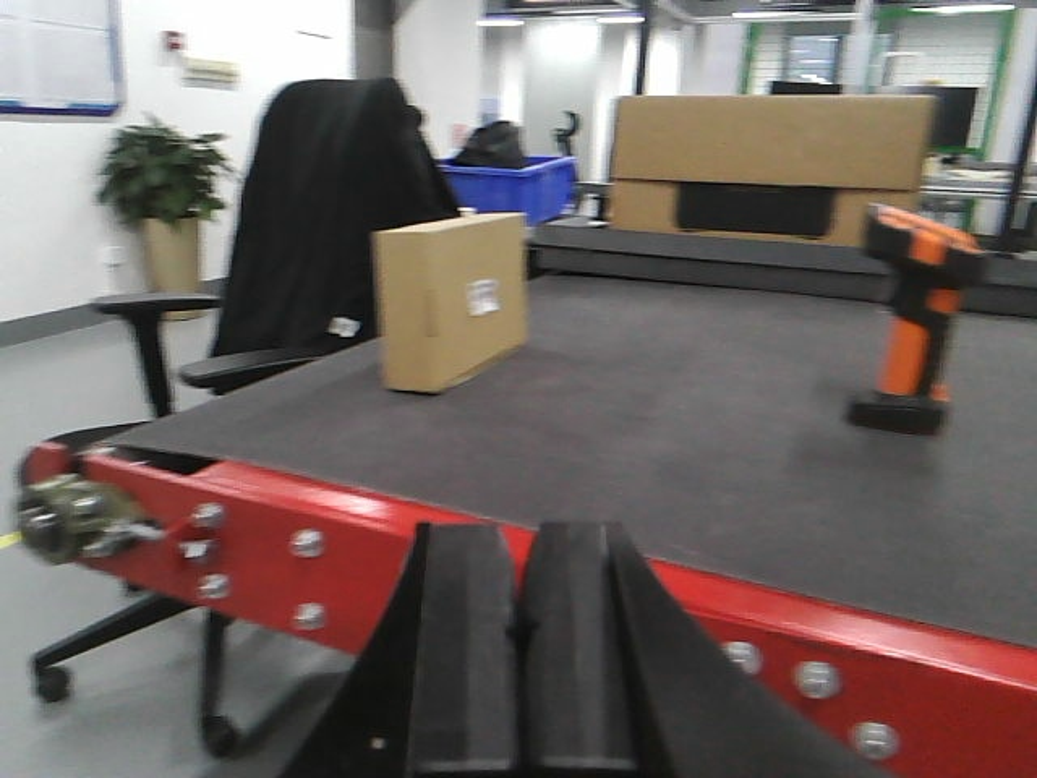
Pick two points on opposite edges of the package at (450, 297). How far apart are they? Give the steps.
True size: about 16.1 cm
Edge pixels: (450, 219), (450, 386)
Size in pixels = 386 - 219 = 167 px
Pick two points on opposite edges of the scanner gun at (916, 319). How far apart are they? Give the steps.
True size: about 17.7 cm
Edge pixels: (904, 433), (927, 219)
Size in pixels = sqrt((927 - 904)^2 + (433 - 219)^2) = 215 px
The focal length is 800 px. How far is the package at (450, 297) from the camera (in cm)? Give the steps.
Depth = focal length * true size / size in pixels = 800 * 16.1 / 167 = 77.1 cm
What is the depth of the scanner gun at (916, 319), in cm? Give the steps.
Depth = focal length * true size / size in pixels = 800 * 17.7 / 215 = 65.9 cm
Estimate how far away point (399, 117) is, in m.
1.512
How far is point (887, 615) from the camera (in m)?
0.425
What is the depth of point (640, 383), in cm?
80.5
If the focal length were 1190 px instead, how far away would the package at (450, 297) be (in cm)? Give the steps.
Depth = focal length * true size / size in pixels = 1190 * 16.1 / 167 = 114.7 cm
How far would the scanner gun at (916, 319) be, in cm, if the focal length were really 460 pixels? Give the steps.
Depth = focal length * true size / size in pixels = 460 * 17.7 / 215 = 37.9 cm
